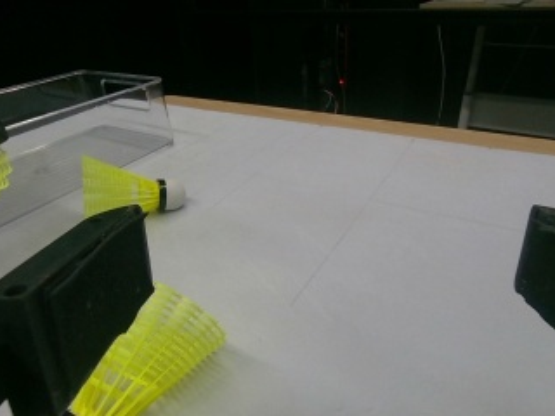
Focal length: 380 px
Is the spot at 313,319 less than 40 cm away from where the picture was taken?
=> Yes.
